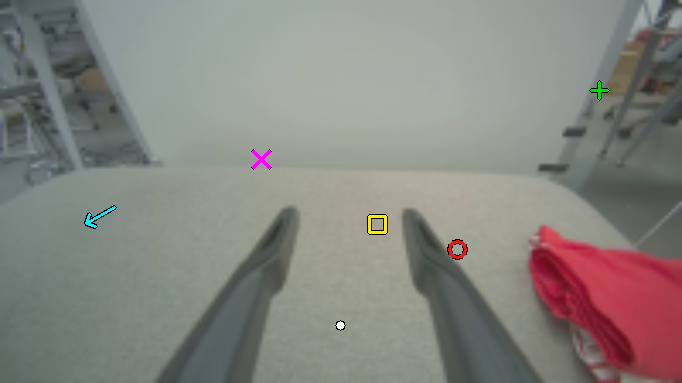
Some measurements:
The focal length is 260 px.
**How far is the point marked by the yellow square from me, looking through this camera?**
Roughly 13.7 in

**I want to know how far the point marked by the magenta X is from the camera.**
Roughly 30.4 in

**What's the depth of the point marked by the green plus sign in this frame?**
Roughly 19.8 in

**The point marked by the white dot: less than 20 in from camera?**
Yes

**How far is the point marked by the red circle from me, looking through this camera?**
Roughly 12.2 in

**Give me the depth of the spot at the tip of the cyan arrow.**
Roughly 14.8 in

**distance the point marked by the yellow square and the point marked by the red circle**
Roughly 4.0 in

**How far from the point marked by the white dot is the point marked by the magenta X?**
Roughly 24.4 in

